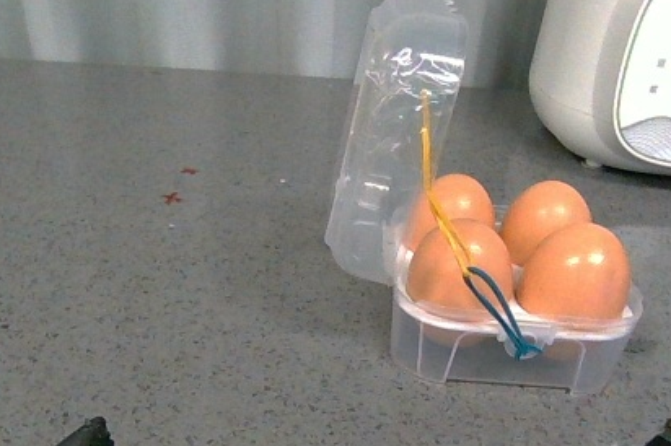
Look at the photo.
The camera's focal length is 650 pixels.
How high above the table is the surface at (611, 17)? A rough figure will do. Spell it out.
Eleven centimetres

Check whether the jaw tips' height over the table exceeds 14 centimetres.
No

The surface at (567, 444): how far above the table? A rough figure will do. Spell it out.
Zero centimetres

